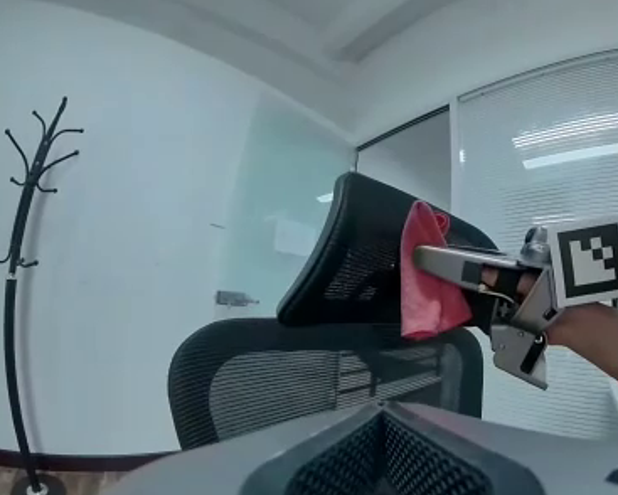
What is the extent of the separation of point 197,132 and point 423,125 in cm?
142.7

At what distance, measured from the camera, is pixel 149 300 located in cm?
127.9

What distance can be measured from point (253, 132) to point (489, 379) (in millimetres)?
1962

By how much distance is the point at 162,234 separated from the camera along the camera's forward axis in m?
1.349

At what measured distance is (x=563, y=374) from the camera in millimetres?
614

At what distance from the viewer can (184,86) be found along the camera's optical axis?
1455mm

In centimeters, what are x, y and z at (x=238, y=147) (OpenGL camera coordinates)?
(-45.5, 62.2, -159.4)

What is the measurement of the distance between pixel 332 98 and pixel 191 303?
2006 millimetres

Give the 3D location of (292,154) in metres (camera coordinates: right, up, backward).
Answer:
(-0.131, 0.648, -1.774)

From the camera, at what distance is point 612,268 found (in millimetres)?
104

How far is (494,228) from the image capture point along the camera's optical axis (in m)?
1.016

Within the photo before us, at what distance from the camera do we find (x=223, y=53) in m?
1.675

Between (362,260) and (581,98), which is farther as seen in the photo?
(581,98)

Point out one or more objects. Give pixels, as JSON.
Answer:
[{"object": "coat stand", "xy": [12, 322]}]

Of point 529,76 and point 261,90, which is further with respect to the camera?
point 261,90

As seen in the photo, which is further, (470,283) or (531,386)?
(531,386)

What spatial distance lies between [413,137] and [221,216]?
4.403 ft

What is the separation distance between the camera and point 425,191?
4.746ft
